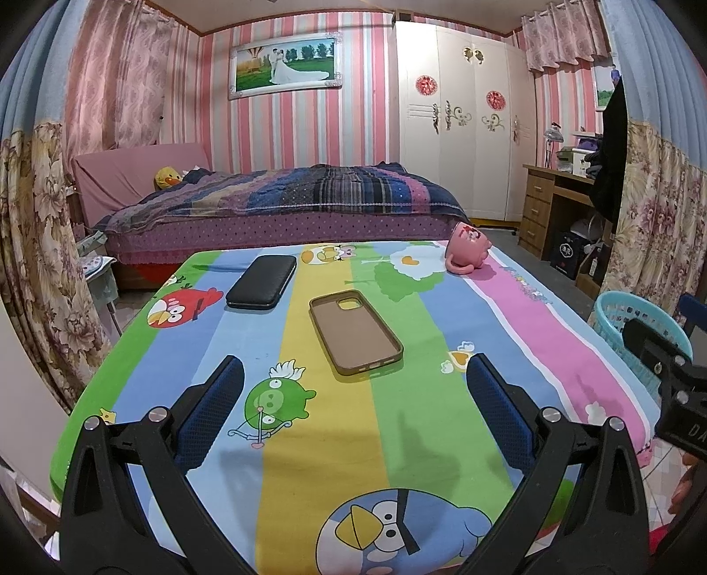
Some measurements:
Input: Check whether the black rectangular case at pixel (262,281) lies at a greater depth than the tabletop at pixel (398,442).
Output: yes
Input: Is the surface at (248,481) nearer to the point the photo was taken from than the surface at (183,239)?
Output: yes
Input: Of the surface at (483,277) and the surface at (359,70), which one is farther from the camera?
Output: the surface at (359,70)
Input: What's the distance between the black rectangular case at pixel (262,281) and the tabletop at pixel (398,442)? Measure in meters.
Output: 0.316 metres
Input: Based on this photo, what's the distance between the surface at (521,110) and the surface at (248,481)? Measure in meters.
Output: 3.323 metres
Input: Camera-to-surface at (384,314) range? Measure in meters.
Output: 0.360 metres
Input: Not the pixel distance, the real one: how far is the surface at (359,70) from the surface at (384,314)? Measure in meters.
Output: 3.175 metres
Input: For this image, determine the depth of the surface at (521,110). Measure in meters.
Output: 2.072 metres
